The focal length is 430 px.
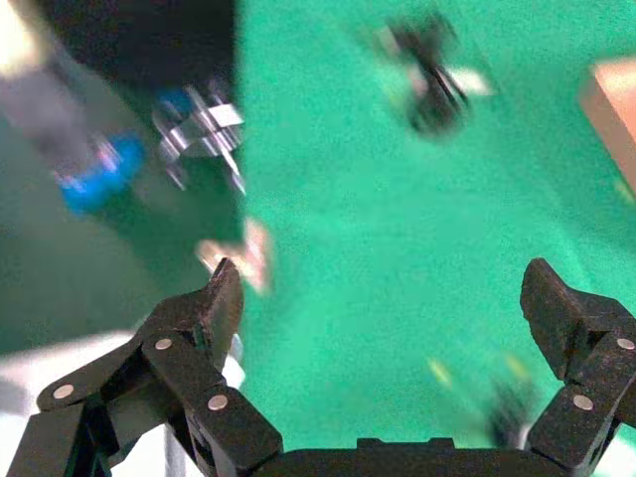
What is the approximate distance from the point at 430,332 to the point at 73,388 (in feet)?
1.094

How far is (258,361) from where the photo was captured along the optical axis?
38.5cm

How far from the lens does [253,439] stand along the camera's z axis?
73 mm

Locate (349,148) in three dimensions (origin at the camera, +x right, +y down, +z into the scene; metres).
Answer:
(0.037, -0.103, 0.498)

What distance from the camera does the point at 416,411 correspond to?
35.1 cm

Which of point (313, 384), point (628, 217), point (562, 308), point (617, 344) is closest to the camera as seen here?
point (617, 344)

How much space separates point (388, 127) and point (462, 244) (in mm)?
172

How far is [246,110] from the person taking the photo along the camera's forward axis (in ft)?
1.776

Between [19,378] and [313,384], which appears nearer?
[313,384]

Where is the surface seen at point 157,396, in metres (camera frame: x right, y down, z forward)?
(-0.036, 0.036, 0.101)

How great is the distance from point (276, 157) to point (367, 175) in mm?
106

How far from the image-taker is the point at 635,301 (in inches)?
14.89

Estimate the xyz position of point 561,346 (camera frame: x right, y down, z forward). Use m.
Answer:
(0.067, 0.029, 0.113)

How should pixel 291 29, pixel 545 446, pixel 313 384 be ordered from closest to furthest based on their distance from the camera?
pixel 545 446
pixel 313 384
pixel 291 29

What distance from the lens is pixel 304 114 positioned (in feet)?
1.738

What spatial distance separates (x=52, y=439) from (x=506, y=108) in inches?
21.48

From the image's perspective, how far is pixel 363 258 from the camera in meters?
0.426

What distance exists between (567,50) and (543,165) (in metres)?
0.208

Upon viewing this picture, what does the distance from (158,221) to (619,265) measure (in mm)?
537

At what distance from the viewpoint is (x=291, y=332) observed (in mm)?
396

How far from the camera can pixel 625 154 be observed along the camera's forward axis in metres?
0.432

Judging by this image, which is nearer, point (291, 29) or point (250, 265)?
point (250, 265)
